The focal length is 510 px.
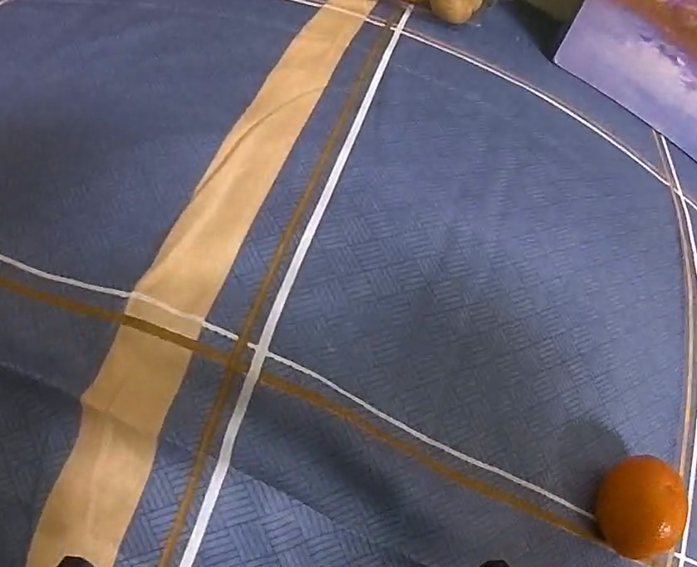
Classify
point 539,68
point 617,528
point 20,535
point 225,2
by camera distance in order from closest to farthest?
1. point 20,535
2. point 617,528
3. point 225,2
4. point 539,68

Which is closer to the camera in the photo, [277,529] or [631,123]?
[277,529]

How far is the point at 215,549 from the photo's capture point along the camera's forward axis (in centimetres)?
12.4

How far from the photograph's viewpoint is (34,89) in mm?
196

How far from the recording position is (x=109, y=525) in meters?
0.119

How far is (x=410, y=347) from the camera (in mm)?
171

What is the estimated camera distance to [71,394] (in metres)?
0.134

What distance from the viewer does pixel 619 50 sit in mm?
294

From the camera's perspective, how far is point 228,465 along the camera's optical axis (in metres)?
0.136

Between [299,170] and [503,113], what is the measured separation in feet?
0.416

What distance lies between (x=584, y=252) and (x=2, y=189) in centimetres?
24.8

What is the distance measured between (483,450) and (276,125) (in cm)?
15.0

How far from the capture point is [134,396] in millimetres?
139

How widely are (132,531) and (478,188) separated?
190 millimetres

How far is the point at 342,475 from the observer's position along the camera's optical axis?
14.4 cm

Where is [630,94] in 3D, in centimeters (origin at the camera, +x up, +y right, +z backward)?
(14.8, 20.2, -31.2)

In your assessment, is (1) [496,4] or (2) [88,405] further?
(1) [496,4]

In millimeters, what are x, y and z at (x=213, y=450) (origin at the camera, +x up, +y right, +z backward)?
(-48, -39, -137)

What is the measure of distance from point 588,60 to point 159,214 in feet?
0.993

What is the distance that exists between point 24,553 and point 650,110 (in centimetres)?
43.0

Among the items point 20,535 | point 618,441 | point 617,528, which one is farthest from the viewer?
point 618,441

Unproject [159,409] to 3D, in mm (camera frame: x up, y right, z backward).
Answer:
(-36, -55, -139)

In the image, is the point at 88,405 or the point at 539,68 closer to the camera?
the point at 88,405
